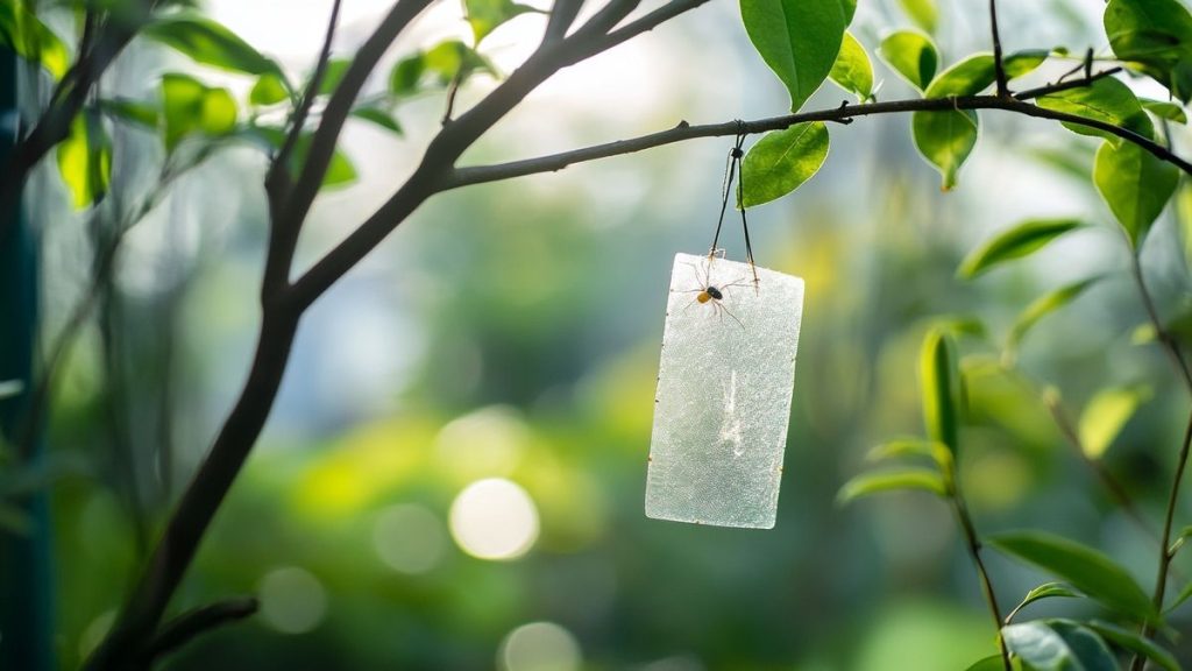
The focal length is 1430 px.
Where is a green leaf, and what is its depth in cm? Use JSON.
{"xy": [1080, 570], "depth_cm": 52.1}
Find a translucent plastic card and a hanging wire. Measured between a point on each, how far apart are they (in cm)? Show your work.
Translucent plastic card: pixel (723, 393), depth ≈ 55.8 cm
Hanging wire: pixel (740, 197), depth ≈ 51.7 cm
Offset in the image plane ≈ 7.2 cm
Depth offset = 55.8 - 51.7 = 4.1 cm
Distance = √(offset in the image plane² + depth offset²) = √(7.2² + 4.1²) = 8.3 cm
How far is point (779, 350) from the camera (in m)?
0.56
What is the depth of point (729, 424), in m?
0.56
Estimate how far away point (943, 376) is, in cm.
61.6
